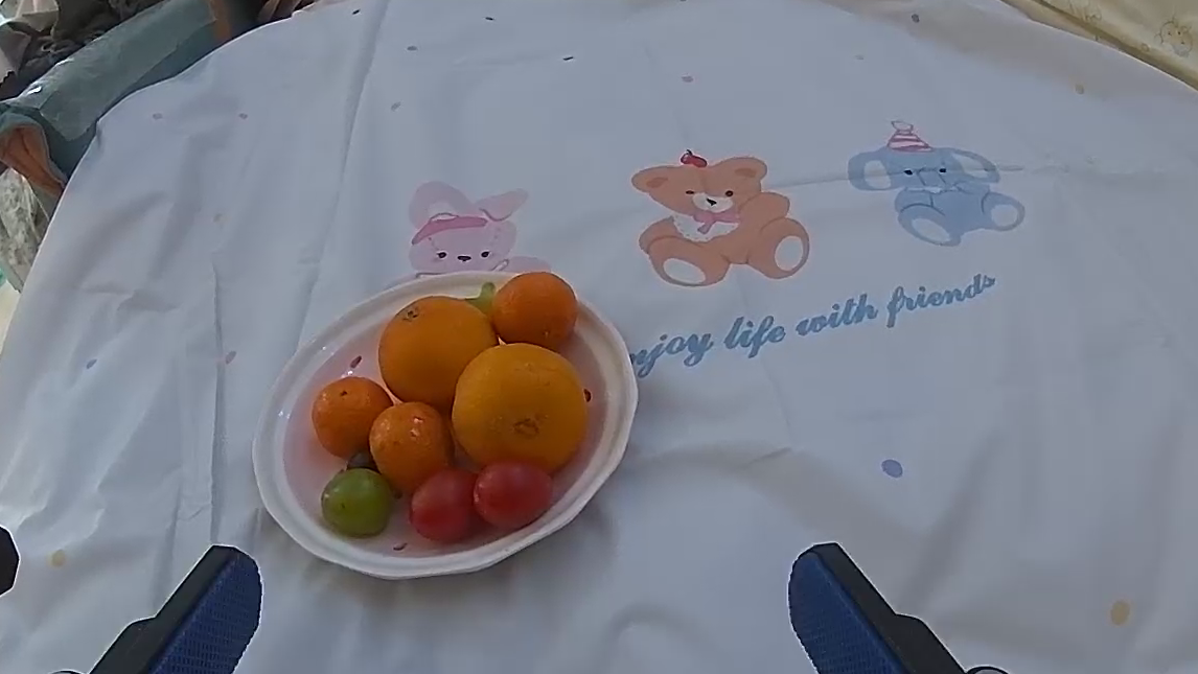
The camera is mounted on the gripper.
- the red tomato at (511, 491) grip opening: 3.3 cm
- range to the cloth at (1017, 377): 25.8 cm
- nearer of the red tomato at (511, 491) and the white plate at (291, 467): the red tomato
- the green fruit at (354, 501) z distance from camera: 28.8 cm
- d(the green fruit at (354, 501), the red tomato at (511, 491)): 7.7 cm
